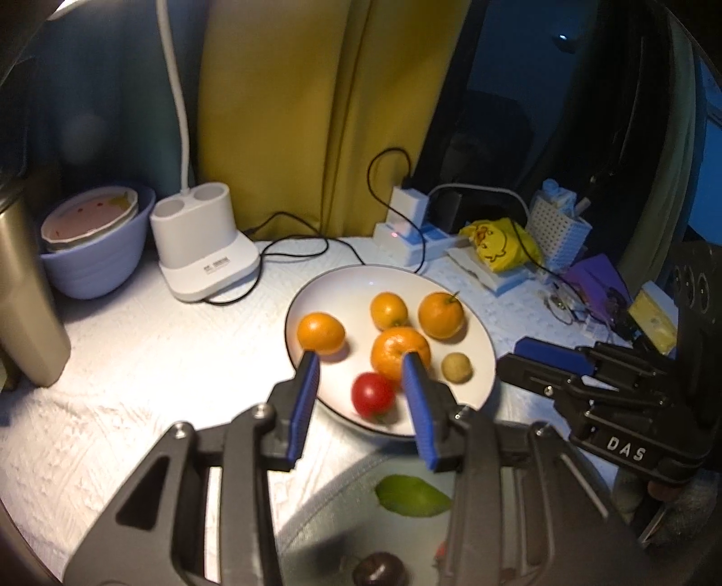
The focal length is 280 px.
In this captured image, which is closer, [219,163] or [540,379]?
[540,379]

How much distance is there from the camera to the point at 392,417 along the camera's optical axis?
0.586 feet

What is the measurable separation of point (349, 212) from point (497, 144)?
0.353 meters

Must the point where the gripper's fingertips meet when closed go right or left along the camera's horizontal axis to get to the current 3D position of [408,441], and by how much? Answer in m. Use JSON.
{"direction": "right", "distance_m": 0.035}

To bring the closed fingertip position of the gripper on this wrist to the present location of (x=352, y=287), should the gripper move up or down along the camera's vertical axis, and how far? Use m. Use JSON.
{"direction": "up", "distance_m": 0.039}

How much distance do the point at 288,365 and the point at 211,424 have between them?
77 mm

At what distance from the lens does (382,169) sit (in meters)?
0.318

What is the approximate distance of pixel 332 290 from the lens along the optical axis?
254 millimetres

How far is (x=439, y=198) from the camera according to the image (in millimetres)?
378

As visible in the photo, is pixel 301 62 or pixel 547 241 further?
pixel 547 241

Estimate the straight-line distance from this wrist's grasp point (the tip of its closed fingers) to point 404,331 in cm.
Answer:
7.3

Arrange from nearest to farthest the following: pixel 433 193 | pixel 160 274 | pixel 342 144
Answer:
pixel 160 274 < pixel 342 144 < pixel 433 193

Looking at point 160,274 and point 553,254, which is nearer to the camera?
point 160,274

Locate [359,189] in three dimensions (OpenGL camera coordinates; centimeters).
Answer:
(0.0, 12.9, -33.5)

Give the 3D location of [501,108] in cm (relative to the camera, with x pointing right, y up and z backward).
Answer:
(26.8, 34.6, -38.5)

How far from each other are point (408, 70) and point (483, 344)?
11.39 inches

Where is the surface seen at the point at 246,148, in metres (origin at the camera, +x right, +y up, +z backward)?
(-0.119, 0.151, -0.245)

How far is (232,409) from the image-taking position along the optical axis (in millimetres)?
164

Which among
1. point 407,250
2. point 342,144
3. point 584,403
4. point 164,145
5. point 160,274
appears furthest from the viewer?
point 407,250

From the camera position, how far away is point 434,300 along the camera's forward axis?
23.9 cm

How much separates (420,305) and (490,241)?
17.3cm

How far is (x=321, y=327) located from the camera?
19.6cm

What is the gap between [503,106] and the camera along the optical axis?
38.4cm

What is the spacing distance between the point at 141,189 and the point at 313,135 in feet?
0.654

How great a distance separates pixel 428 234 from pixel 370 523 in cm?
34.8

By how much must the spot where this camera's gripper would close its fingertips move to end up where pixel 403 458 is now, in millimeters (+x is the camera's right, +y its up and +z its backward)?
(30, -78, -29)

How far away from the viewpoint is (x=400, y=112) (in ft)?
0.860
